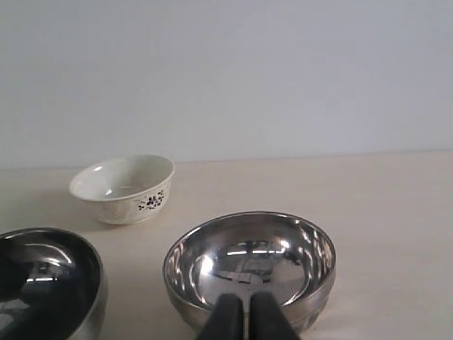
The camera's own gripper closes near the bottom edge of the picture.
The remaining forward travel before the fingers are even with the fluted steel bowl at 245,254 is 11 inches.
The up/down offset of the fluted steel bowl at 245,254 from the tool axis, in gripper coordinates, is 5 inches down.
